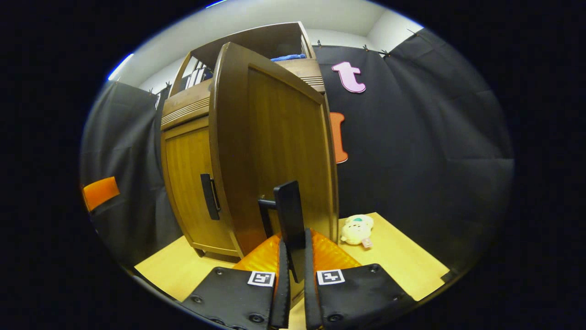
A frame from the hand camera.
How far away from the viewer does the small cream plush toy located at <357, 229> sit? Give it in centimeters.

53.7

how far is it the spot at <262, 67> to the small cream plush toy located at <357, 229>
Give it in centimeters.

67.2

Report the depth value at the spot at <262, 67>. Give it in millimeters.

151

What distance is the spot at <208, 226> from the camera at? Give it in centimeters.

38.1

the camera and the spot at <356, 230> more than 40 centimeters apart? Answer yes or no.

Yes

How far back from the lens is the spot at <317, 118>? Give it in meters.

0.290

